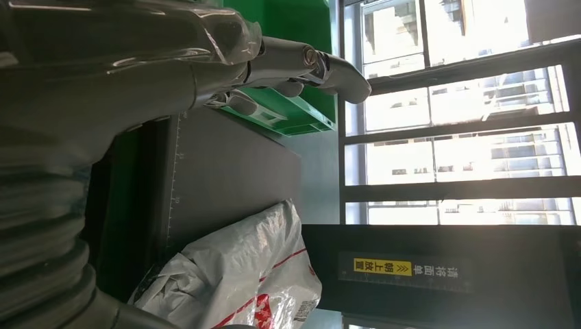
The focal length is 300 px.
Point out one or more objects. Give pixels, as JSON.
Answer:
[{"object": "package", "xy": [240, 275]}]

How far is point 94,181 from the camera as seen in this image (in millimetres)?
281
